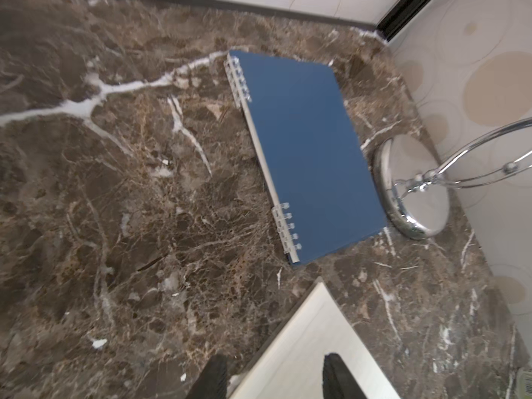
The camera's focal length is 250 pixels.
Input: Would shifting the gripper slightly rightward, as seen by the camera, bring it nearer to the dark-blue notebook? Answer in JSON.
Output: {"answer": "yes"}
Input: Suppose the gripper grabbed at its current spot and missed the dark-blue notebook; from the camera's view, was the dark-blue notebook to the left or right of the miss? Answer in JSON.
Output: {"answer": "right"}
